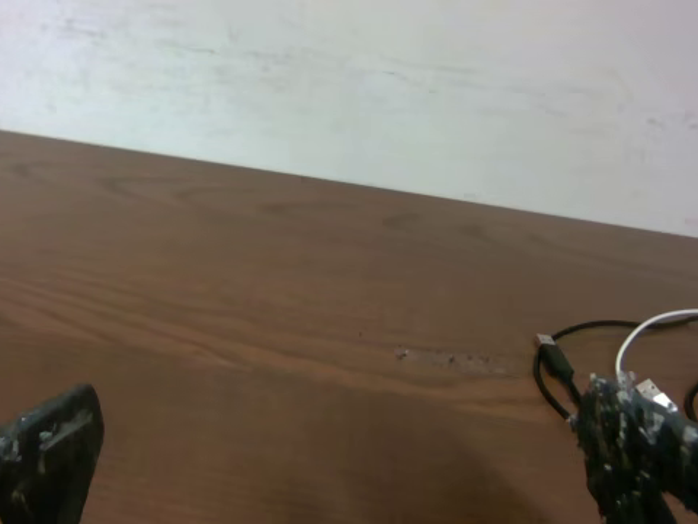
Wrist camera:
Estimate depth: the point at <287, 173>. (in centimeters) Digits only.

61.5

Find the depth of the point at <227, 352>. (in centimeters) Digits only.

33.5

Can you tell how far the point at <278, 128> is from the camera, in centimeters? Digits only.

58.7

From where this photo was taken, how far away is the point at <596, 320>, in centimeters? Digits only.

42.5

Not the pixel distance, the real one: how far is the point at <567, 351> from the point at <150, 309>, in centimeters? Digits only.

33.4

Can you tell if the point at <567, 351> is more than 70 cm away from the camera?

No

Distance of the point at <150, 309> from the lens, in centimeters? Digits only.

36.2

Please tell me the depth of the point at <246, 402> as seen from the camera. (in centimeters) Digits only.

30.0

